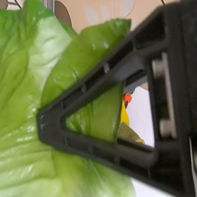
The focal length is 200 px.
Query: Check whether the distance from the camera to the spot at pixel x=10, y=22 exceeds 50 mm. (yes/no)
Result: yes
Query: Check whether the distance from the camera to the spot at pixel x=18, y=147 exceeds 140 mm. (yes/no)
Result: no
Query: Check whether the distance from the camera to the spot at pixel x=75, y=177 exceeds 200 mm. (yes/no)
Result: no
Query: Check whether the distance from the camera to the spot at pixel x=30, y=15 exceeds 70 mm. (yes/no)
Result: yes
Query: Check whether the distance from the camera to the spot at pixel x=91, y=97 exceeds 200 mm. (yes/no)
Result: no
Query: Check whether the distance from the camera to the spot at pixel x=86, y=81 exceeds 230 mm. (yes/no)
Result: no
